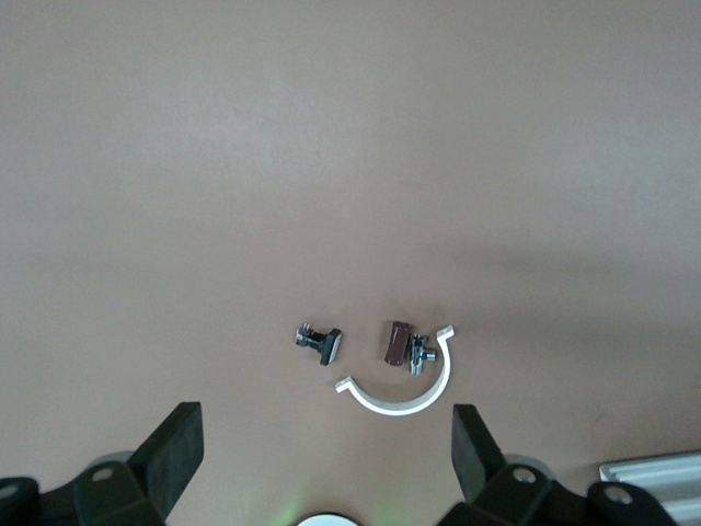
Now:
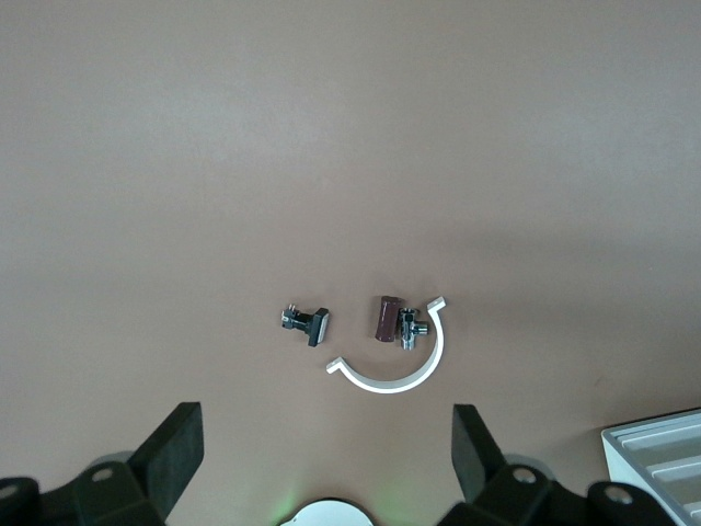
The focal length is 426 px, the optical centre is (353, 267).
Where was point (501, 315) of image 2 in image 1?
[507, 346]
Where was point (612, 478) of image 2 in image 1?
hidden
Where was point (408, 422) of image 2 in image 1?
[411, 444]
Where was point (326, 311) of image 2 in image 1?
[339, 332]
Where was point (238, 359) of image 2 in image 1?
[251, 373]
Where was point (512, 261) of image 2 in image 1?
[521, 295]
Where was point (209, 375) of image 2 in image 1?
[222, 385]
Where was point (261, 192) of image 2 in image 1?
[284, 215]
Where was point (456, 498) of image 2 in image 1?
on the gripper
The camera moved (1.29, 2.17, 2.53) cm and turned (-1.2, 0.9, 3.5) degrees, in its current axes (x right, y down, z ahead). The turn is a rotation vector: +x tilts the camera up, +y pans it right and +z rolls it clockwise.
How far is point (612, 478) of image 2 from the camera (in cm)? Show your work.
Same point in image 1: hidden, so can't triangulate
Depth by eye: about 63.1 cm
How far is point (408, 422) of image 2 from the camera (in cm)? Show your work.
Same point in image 1: (411, 444)
Lens distortion: small
Without the rotation = (411, 444) rotated by (1.2, -0.9, -3.5) degrees = (414, 430)
Disparity in y = 430 - 422 = 8 px, too small to triangulate
Depth by eye: about 65.7 cm
